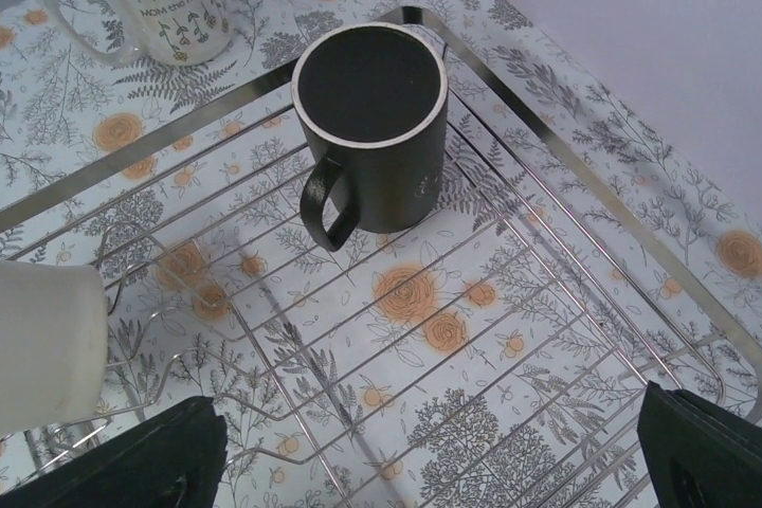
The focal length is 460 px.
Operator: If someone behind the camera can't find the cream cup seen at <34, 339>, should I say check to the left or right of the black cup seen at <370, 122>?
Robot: Left.
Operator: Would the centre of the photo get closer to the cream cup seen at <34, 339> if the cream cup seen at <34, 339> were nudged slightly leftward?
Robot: No.
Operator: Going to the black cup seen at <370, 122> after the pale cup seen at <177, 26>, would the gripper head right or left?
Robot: Right.
